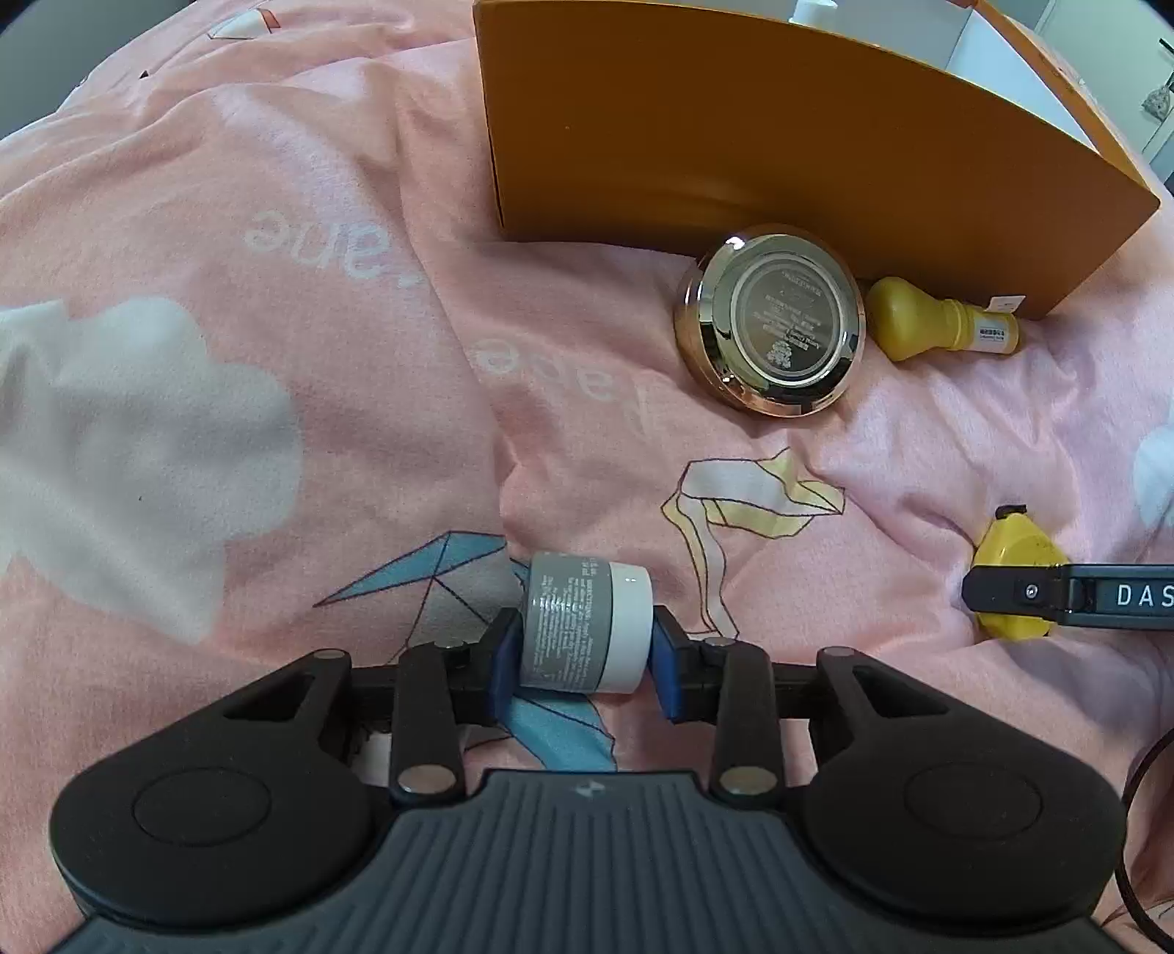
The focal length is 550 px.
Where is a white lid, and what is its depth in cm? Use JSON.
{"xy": [629, 629], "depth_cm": 12.9}
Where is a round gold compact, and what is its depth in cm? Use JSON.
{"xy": [773, 318], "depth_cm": 18.8}
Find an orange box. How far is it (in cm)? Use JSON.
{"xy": [770, 133], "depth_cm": 15.2}
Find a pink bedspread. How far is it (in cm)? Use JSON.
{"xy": [293, 219], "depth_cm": 13.7}
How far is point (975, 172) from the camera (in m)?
0.145
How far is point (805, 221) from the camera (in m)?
0.191
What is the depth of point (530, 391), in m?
0.173
